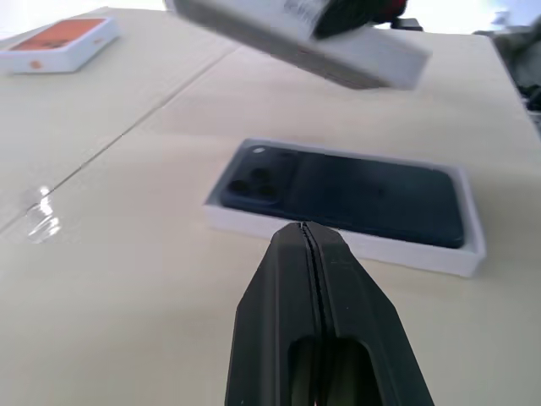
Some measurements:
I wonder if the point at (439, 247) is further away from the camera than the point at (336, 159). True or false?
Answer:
False
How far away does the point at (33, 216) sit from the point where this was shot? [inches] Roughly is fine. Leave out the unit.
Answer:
10
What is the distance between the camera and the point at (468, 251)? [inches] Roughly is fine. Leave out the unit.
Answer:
7
